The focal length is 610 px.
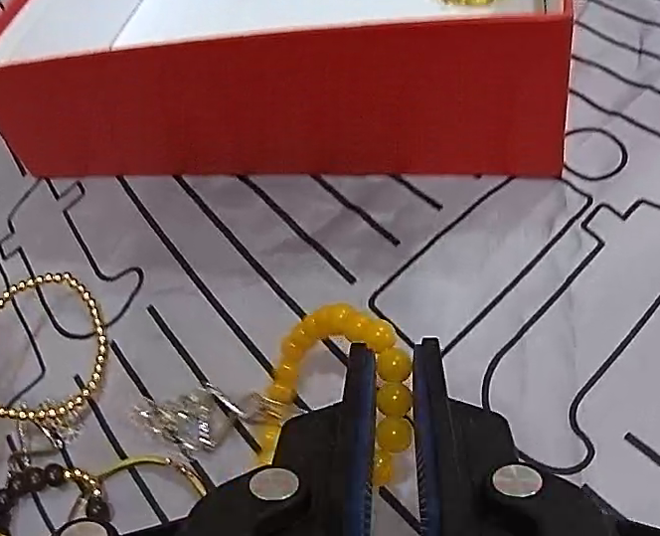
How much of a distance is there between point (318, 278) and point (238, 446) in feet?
0.193

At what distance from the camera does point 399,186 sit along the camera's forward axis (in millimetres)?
208

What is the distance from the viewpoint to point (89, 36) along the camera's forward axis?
0.938 ft

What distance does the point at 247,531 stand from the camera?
6.7cm

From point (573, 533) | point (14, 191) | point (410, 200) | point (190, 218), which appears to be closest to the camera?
point (573, 533)

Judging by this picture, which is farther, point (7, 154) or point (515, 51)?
point (7, 154)

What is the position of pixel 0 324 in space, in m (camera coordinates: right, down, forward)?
(-0.132, 0.025, 0.221)

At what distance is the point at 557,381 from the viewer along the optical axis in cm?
16.2

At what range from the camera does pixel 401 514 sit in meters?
0.156

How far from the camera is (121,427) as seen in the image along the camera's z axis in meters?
0.188

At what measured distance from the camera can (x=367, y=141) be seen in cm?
19.7

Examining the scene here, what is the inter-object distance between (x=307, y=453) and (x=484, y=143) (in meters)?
0.132

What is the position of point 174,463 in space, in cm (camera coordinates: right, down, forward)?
(-4.8, 6.0, 17.7)

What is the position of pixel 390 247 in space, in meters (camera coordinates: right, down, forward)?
(0.019, -0.007, 0.197)

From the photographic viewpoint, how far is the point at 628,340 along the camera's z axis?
0.161m

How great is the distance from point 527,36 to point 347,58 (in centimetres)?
5.0

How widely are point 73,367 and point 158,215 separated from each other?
0.216 feet

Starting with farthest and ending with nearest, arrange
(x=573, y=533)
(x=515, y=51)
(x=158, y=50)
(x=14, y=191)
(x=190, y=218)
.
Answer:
(x=14, y=191), (x=190, y=218), (x=158, y=50), (x=515, y=51), (x=573, y=533)

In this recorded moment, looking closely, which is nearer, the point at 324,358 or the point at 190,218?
the point at 324,358

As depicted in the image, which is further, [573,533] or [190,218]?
[190,218]

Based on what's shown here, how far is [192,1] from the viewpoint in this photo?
12.10 inches

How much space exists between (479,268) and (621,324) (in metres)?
0.047

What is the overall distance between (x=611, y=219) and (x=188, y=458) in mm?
151
